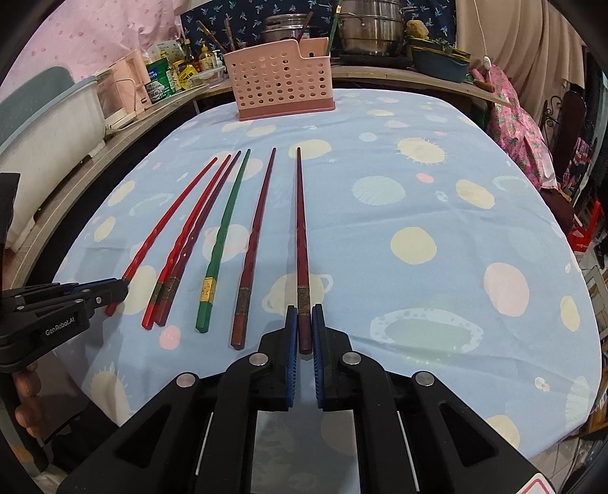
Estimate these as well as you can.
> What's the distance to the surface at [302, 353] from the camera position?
12.1 centimetres
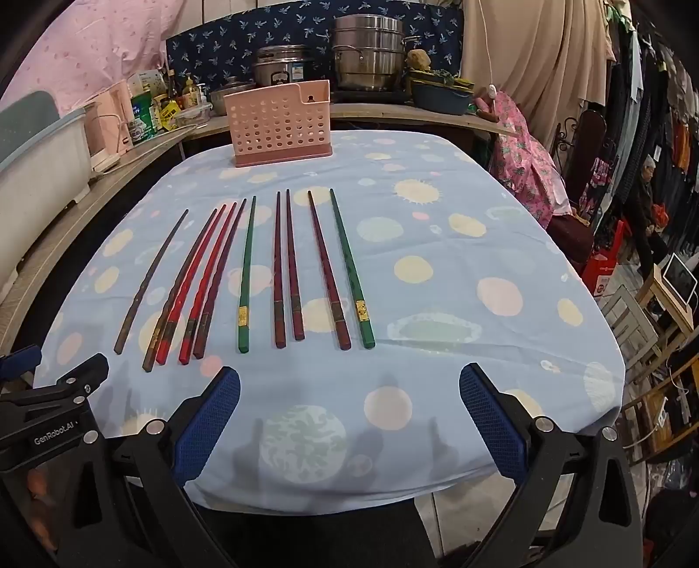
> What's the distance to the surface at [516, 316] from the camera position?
20.0 centimetres
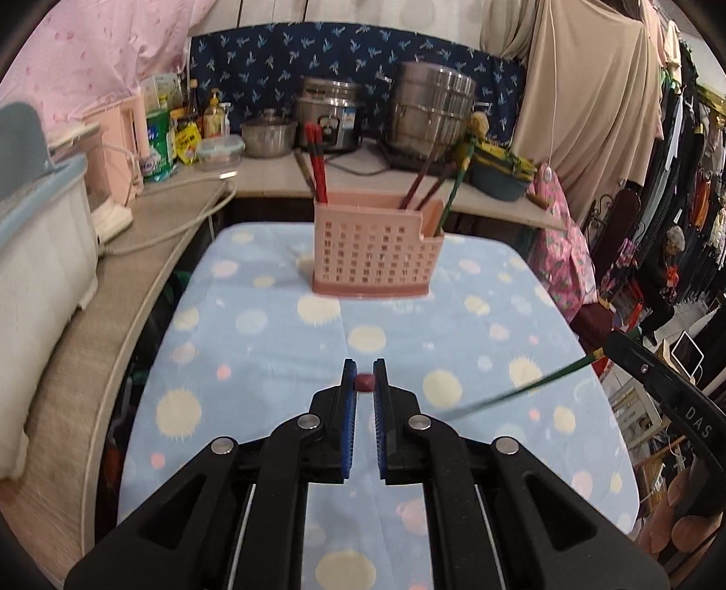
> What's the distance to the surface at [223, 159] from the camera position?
65.8 centimetres
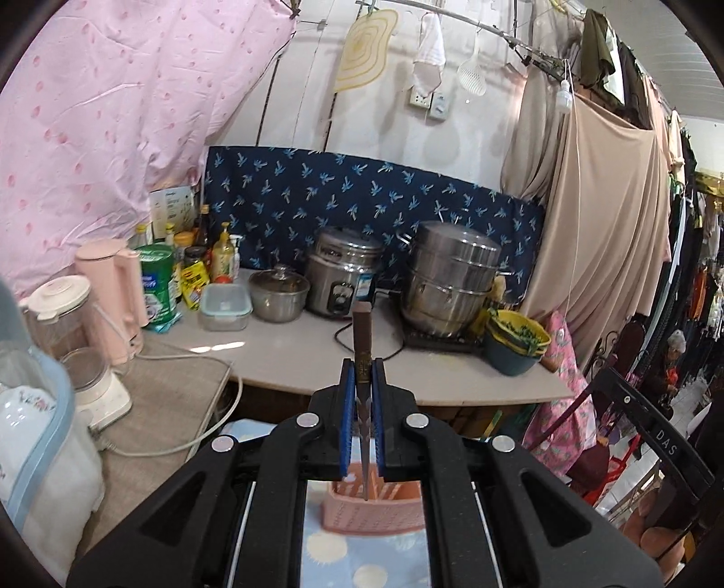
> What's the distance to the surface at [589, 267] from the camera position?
97.3 centimetres
